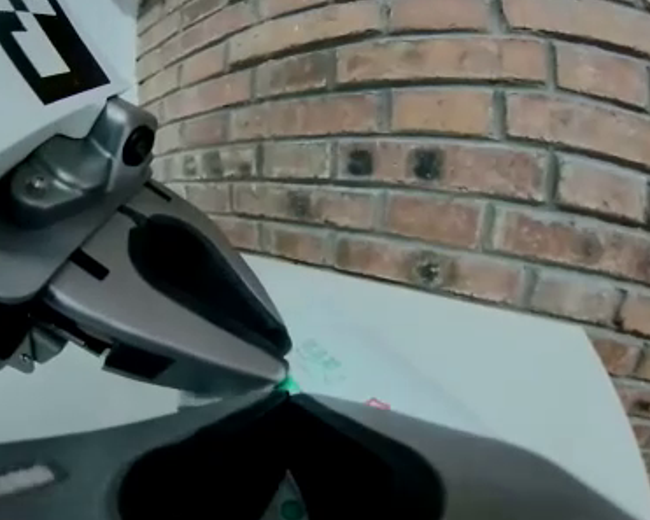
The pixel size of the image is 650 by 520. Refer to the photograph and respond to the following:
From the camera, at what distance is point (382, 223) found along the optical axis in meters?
0.33

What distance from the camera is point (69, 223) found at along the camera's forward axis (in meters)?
0.06

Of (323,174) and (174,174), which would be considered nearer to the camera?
(323,174)

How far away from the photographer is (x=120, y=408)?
15.1cm

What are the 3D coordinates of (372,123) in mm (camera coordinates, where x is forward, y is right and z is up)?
(298, 59, 162)

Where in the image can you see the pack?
(323, 361)

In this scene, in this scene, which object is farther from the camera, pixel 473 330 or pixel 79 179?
pixel 473 330

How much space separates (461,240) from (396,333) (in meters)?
0.14

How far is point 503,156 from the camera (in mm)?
250

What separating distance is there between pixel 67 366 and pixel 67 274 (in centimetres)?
22.5

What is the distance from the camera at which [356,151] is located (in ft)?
1.04

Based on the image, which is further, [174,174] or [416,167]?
[174,174]

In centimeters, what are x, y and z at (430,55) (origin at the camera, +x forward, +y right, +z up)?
(24.6, 12.2, 22.3)

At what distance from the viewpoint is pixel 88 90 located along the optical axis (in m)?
0.06

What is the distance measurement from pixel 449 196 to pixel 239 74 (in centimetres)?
34.9

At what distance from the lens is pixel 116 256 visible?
0.243 feet

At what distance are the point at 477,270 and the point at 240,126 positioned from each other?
0.39 m

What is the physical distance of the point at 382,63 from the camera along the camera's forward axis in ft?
0.88
